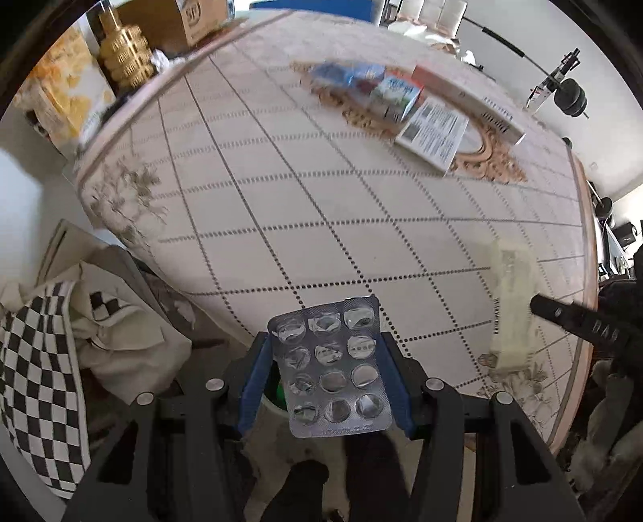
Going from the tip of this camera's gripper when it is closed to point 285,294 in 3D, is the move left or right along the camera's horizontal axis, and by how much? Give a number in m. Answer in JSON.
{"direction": "left", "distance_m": 0.031}

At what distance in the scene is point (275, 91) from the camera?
262 mm

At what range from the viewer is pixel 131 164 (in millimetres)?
227

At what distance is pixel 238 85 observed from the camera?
0.867 ft

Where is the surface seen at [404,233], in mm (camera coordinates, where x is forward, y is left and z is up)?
(222, -77, 37)

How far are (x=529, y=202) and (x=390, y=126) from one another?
225 millimetres

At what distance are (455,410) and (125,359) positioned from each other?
611 mm

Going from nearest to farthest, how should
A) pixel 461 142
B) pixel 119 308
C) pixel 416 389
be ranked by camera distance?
1. pixel 416 389
2. pixel 461 142
3. pixel 119 308

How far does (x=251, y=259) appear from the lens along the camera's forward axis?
0.208 m

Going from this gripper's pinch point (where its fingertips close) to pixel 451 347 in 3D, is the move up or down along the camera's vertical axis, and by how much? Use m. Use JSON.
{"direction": "down", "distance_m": 0.035}

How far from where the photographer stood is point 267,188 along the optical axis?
225mm

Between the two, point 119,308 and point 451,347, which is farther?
point 119,308

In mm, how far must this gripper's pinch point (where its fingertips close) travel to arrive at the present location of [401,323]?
100

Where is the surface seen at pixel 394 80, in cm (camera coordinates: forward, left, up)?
(24.5, -9.5, 25.6)

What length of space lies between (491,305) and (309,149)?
0.253 m

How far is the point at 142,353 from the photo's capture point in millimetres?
412

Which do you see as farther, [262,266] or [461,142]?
[461,142]

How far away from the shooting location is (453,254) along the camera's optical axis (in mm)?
221

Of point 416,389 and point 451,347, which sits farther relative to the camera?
point 451,347

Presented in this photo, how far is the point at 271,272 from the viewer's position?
207 mm

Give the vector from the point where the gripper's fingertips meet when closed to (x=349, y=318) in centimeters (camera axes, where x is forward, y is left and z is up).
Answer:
(-1.5, -1.2, 1.3)

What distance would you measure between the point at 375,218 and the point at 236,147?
0.170 meters

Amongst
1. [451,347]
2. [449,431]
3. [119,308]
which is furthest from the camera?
[119,308]

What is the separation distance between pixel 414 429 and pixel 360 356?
0.055 m

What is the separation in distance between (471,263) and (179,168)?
1.092 feet

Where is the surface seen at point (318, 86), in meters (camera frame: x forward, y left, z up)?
(0.268, 0.007, 0.256)

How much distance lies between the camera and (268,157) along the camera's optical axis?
23.4 cm
